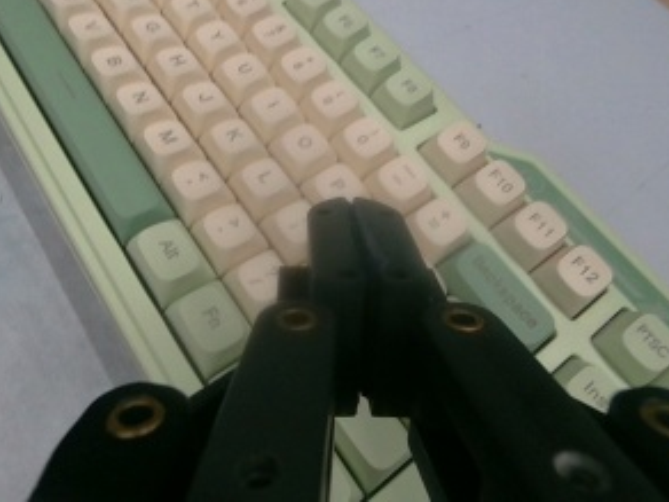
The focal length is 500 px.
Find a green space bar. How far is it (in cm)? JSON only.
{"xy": [124, 191], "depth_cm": 14.8}
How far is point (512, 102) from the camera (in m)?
0.246
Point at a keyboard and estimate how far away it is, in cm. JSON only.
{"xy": [214, 102], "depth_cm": 16.9}
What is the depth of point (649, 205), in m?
0.229
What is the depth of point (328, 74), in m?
0.182
